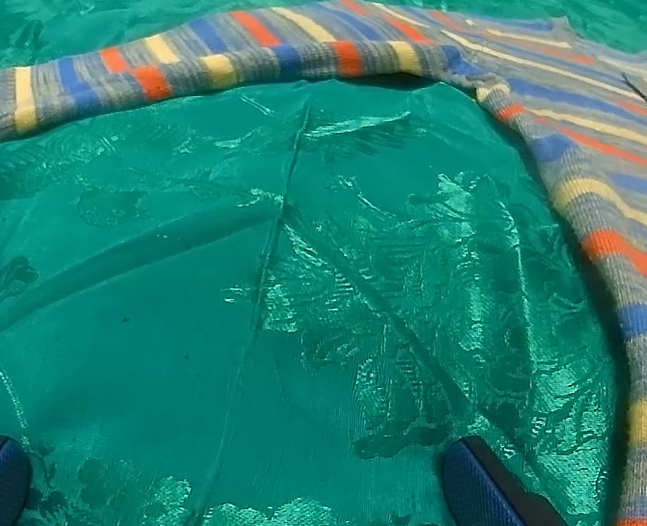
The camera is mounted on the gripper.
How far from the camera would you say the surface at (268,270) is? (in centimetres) That's 12 centimetres.
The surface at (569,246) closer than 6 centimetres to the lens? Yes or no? no
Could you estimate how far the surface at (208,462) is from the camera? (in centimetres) Around 8 centimetres.
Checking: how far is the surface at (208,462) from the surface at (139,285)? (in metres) About 0.05 metres.
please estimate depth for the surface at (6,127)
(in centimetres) The camera is 16 centimetres from the surface at (6,127).
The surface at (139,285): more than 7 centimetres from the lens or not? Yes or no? yes
